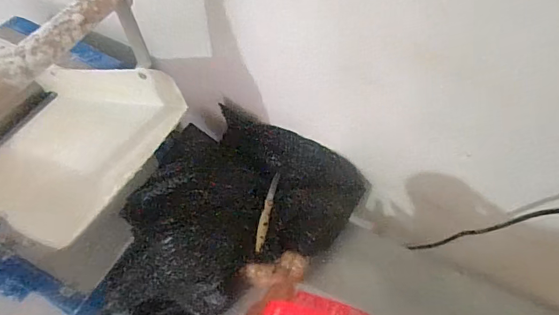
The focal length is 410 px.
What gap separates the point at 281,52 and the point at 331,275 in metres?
0.40

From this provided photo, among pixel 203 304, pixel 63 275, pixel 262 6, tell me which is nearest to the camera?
pixel 262 6

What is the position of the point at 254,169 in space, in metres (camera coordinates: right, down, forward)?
(-0.045, 0.021, 0.742)

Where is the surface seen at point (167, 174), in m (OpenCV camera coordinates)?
(-0.207, 0.032, 0.756)

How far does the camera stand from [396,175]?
0.64 m

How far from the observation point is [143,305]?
70.7cm

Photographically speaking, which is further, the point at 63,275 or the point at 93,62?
the point at 63,275

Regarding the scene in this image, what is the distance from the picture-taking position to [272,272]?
0.70m

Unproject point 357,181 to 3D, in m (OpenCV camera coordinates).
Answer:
(0.134, 0.041, 0.695)

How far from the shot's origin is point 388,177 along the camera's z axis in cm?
65.5

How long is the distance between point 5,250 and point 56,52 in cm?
40.0

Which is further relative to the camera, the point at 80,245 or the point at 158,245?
the point at 80,245

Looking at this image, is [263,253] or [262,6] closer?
[262,6]

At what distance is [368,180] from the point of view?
688mm

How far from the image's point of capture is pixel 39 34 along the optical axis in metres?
0.36

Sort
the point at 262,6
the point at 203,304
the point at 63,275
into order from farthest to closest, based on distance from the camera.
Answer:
the point at 63,275 → the point at 203,304 → the point at 262,6

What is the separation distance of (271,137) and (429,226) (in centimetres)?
33.2

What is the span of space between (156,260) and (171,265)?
31 mm

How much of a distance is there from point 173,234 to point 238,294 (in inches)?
6.03

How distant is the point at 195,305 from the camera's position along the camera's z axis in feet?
2.27

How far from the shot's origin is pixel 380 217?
2.555ft

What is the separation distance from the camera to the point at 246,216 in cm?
72.2

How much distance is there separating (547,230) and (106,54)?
0.83 m
